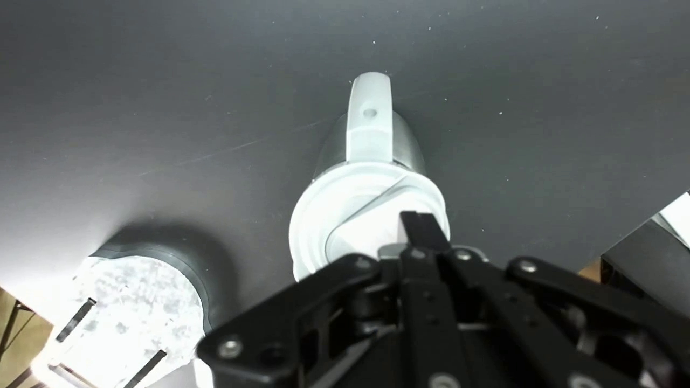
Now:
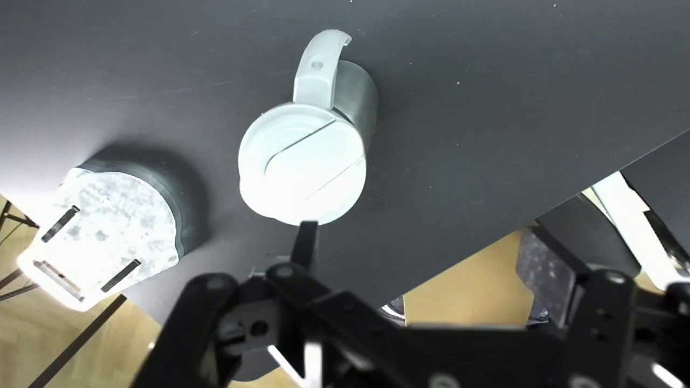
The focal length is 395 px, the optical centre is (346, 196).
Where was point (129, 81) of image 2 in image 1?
[141, 156]
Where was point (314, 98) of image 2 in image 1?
[372, 153]
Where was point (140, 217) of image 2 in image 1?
[163, 302]
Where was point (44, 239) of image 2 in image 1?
[59, 339]
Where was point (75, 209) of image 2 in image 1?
[91, 302]
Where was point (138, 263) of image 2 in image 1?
[163, 353]
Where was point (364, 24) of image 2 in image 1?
[390, 63]
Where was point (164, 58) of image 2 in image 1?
[178, 127]
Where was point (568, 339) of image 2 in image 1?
on the gripper
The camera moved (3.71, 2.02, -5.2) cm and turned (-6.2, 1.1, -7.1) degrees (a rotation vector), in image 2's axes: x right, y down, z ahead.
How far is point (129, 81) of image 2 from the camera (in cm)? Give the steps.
Match in image 1: (141, 156)
Lens distortion: small
Corrected for the turn = (141, 156) rotated by (6.2, -1.1, 7.1) degrees = (136, 85)
Parallax in x = 136 - 129 = 7 px, too small to triangulate
Estimated depth ≈ 49.4 cm
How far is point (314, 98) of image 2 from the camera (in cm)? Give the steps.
Match in image 1: (372, 153)
Lens distortion: small
Corrected for the turn = (372, 153) rotated by (6.2, -1.1, 7.1) degrees = (373, 112)
Parallax in x = 373 - 314 = 59 px
Pixels from centre = 373 - 346 = 27 px
Depth = (focal length * move right - pixels from centre * move ahead) / parallax = (395 * 3.71 - 27 * (-5.2)) / 59 = (1465.45 - (-140.4)) / 59 = 1605.85 / 59 = 27.2 cm
